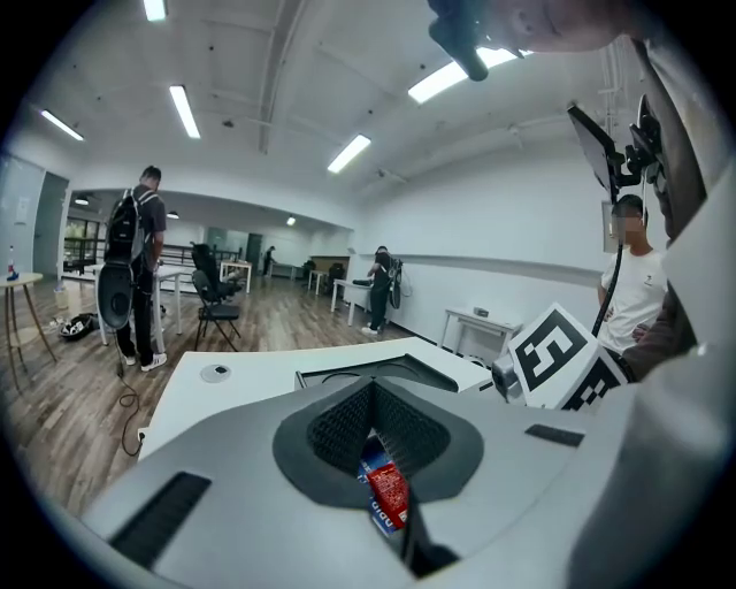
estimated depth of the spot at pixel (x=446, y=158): 8 ft
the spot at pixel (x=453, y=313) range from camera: 6 ft
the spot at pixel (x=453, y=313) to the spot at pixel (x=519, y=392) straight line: 7 ft
